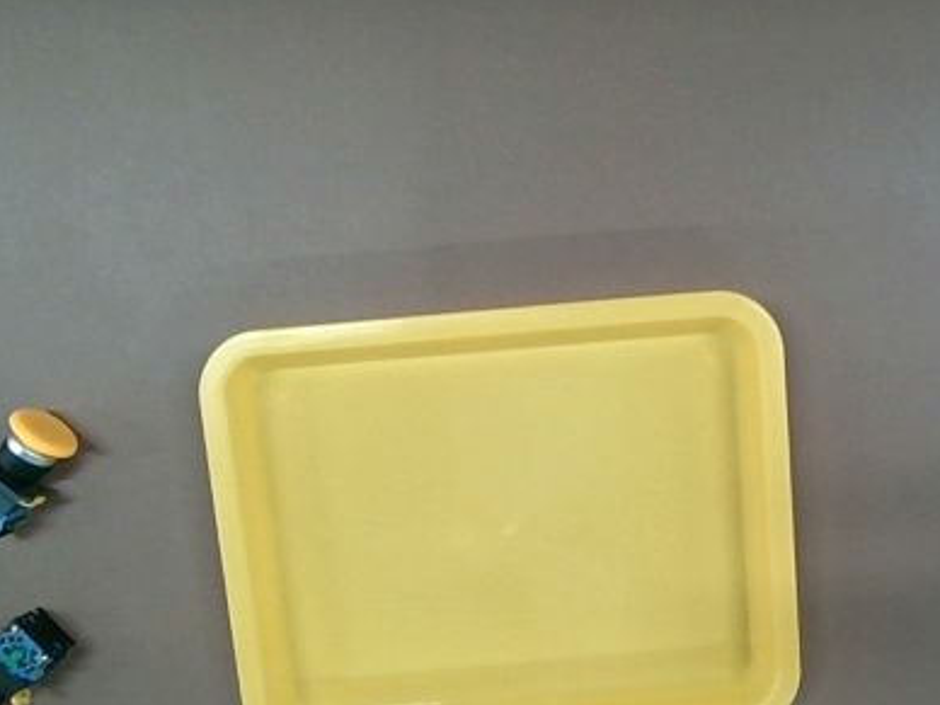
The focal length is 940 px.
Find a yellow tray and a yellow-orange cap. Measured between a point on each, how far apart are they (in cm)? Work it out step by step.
Yellow tray: at (505, 526), depth ≈ 57.4 cm
Yellow-orange cap: at (39, 430), depth ≈ 54.3 cm
Difference in the image plane ≈ 27.5 cm
Depth difference = 57.4 - 54.3 = 3.1 cm
Total distance = sqrt(difference in the image plane^2 + depth difference^2) = sqrt(27.5^2 + 3.1^2) = 27.7 cm
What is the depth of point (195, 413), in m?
0.563
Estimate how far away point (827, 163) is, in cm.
55.0
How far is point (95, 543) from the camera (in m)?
0.573
